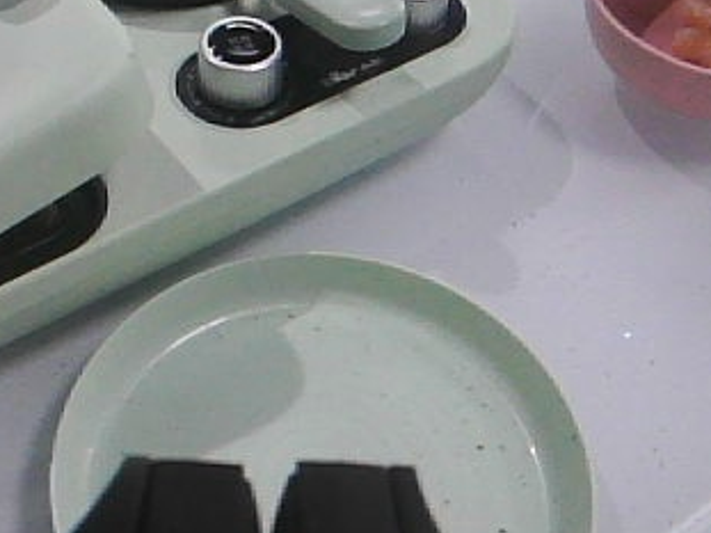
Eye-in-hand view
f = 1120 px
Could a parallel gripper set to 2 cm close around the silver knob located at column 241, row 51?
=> no
